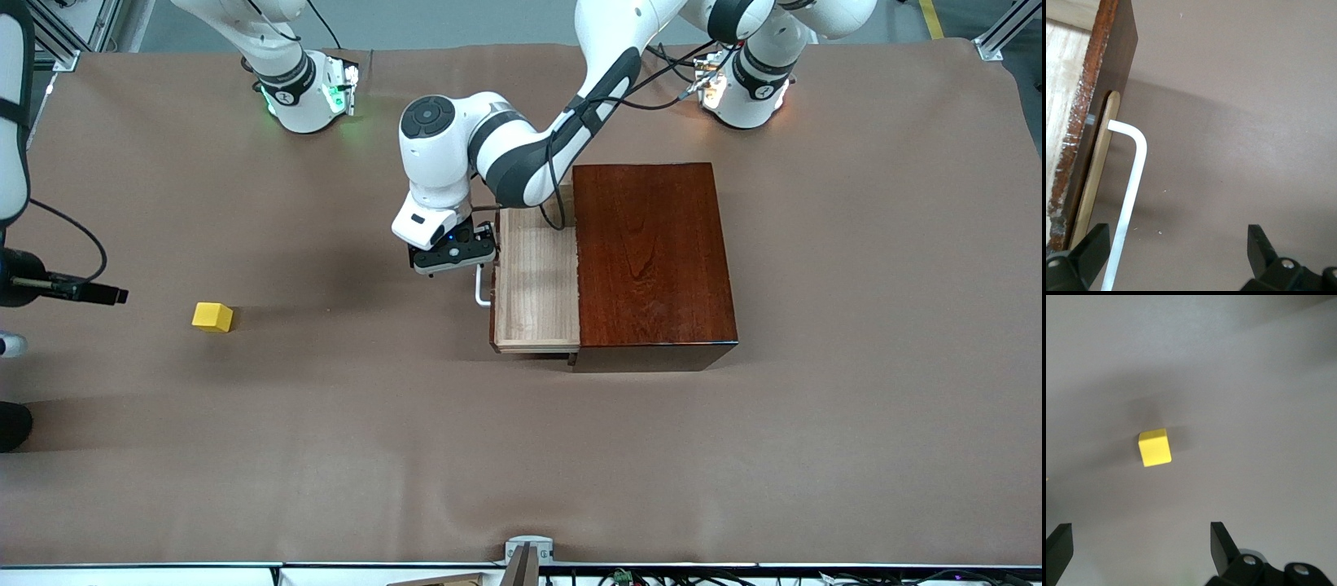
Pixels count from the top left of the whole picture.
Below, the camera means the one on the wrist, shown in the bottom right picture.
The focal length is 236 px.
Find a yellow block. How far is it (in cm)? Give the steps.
Position in the image: (1155, 448)
Opposite edges: (1151, 430), (1158, 464)
Apparent size = sqrt((1158 - 1151)^2 + (464 - 430)^2) = 35 px
Actual size ≈ 6.6 cm
Distance from the camera = focal length * actual size / apparent size = 236 * 6.6 / 35 = 44.5 cm
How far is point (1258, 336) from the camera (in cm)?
38.9
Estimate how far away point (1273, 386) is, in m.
0.42
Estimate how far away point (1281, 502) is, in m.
0.50
